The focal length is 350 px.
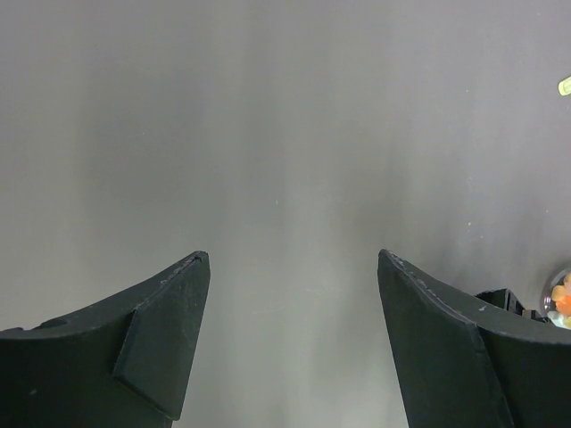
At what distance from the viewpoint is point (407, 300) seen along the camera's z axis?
0.11m

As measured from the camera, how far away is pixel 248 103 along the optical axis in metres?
0.27

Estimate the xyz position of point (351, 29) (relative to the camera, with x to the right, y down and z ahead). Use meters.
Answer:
(0.051, -0.153, 0.287)

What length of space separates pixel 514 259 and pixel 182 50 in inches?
14.79

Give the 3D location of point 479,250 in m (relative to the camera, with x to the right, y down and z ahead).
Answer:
(0.193, 0.036, 0.352)

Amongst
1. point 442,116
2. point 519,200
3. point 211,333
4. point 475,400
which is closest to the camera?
point 475,400

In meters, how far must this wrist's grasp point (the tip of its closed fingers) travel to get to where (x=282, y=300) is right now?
0.16

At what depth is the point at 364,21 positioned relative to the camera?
0.29m

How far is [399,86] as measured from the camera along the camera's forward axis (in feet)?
1.00

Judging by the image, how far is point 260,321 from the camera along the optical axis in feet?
0.98

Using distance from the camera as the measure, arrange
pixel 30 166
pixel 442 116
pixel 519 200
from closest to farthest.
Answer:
pixel 30 166, pixel 442 116, pixel 519 200

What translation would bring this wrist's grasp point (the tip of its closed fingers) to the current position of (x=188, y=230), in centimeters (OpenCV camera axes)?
(-8.1, -0.7, 12.5)

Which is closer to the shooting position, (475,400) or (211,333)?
(475,400)

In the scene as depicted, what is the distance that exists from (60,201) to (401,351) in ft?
0.81

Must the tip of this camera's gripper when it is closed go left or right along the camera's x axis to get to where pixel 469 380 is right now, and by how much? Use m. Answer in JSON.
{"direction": "right", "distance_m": 0.036}

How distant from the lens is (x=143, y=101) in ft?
0.83

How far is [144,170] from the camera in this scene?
0.26 m

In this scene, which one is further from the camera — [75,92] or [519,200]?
[519,200]

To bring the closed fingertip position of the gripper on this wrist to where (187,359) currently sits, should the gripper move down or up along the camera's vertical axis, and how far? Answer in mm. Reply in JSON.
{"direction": "down", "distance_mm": 31}

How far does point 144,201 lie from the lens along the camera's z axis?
0.26 metres

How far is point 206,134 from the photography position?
0.27 metres

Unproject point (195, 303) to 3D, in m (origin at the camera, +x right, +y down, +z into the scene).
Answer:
(-0.035, 0.033, 0.130)

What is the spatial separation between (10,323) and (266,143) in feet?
0.76

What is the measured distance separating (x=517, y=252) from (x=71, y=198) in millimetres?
418

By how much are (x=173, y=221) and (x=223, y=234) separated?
0.131 feet

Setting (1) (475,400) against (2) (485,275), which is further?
(2) (485,275)

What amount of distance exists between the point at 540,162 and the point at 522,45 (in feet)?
0.39
